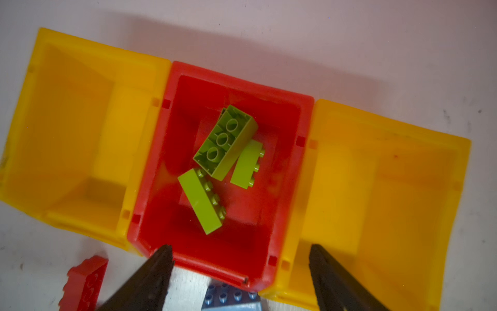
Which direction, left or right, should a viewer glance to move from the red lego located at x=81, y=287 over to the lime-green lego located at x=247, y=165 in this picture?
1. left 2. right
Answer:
2
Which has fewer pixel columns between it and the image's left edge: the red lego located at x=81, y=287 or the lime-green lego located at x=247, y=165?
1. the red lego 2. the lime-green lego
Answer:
1
